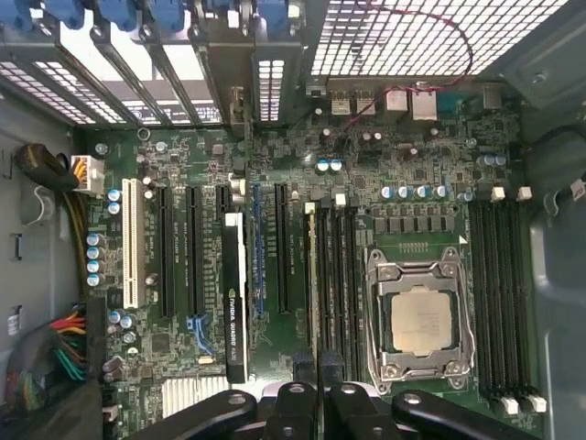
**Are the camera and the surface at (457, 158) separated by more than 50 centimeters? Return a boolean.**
False

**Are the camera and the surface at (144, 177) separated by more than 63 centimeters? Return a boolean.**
False

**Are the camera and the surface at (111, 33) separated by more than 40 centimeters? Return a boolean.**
False

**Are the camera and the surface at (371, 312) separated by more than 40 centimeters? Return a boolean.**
False

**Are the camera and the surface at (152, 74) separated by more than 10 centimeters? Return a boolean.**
True

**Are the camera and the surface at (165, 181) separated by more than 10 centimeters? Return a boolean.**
True

